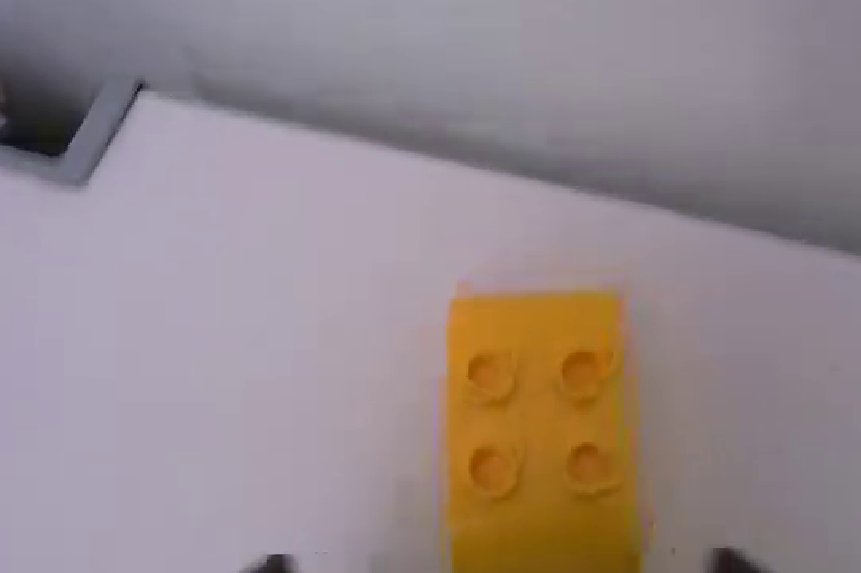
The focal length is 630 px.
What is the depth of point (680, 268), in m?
0.138
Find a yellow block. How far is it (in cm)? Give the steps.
Location: (545, 526)
Endpoints: (450, 455), (634, 452)
Span in the image = √((634 - 450)² + (455 - 452)²) = 184 px
Physical span ≈ 3.1 cm
Depth = focal length · physical span / span in the image = 630 · 3.1 / 184 = 10.6 cm
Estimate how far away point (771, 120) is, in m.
0.142
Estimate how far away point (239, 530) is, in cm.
12.5
